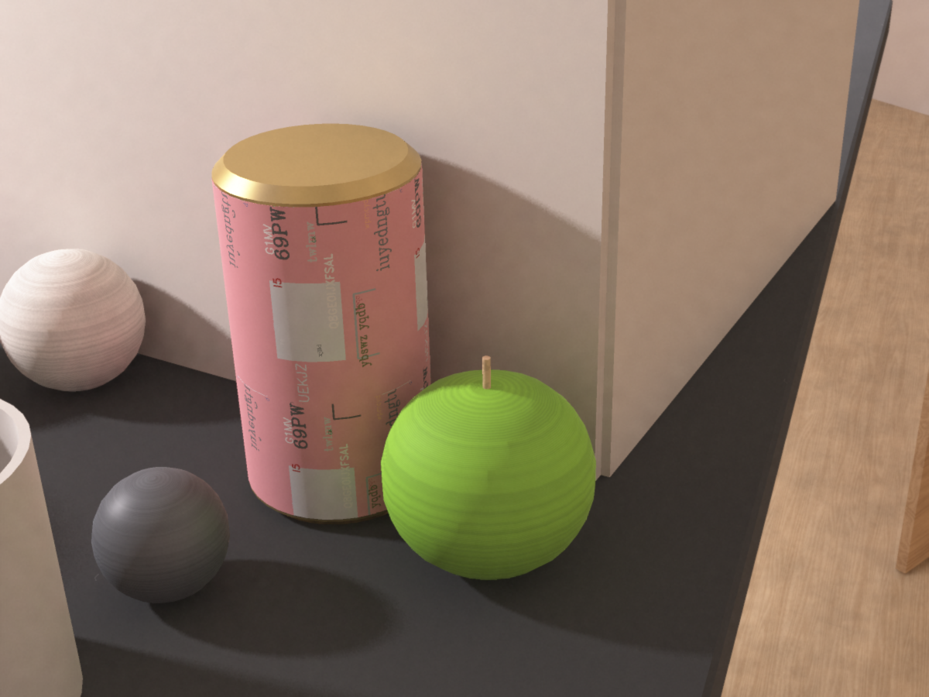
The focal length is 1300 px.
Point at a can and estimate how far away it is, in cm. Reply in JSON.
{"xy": [323, 309], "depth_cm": 39.7}
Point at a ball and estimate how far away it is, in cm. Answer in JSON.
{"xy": [71, 320], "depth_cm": 49.1}
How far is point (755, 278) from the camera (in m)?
0.577
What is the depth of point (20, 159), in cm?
53.6
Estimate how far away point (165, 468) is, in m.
0.401
